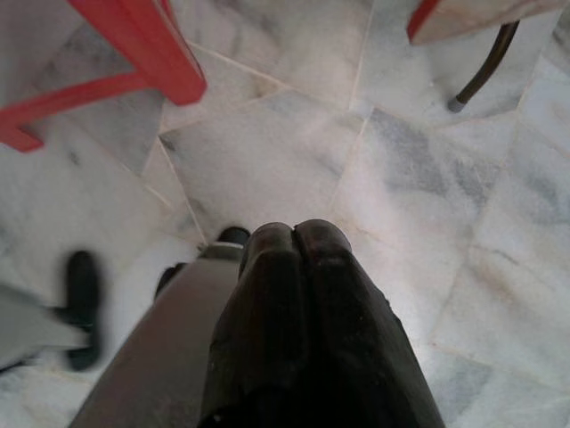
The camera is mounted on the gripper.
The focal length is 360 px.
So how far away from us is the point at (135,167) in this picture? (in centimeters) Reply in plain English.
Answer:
Close to 60.6 centimetres.
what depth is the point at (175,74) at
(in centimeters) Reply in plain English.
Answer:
51.8 centimetres.
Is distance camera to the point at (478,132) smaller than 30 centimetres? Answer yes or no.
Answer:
No
